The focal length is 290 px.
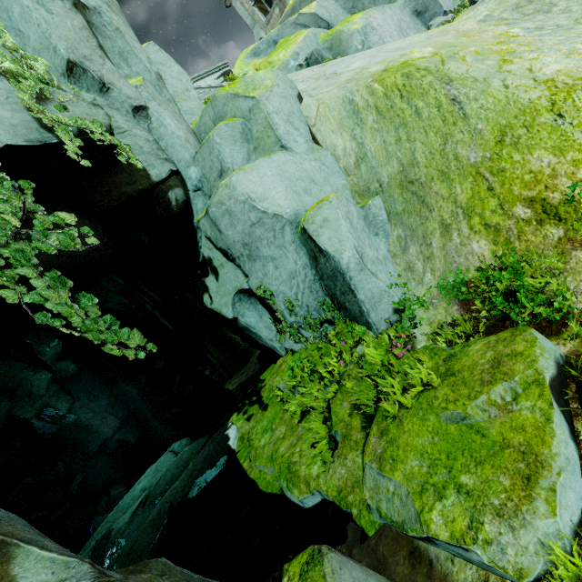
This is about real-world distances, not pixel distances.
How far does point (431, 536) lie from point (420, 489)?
1.22 ft

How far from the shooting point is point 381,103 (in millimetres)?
5707

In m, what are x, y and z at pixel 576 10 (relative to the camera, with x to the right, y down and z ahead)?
(5.62, -5.53, 5.73)

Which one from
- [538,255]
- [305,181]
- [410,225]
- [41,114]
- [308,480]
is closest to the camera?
[41,114]

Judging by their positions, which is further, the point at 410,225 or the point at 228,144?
the point at 228,144

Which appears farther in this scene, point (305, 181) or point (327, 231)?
point (305, 181)

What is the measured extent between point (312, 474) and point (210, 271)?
538 cm

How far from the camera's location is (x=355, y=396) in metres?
4.02

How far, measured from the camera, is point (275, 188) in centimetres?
609

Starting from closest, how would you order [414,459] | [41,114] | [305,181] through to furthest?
[414,459] → [41,114] → [305,181]

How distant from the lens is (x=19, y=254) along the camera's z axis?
9.61 ft

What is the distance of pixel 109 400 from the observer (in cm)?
2081

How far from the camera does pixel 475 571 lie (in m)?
2.44

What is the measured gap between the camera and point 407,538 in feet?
10.2

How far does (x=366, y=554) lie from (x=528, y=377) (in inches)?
113

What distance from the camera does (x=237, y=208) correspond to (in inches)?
239

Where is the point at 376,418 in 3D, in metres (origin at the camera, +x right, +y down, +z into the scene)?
(1.21, 1.79, 4.09)

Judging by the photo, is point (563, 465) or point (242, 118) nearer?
point (563, 465)

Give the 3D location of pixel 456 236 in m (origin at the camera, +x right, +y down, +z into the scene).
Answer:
(2.95, -0.96, 5.17)

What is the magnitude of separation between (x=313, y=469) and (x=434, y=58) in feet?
25.8

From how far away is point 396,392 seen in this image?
391cm

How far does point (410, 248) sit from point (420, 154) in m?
1.77

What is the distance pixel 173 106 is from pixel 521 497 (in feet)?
30.5
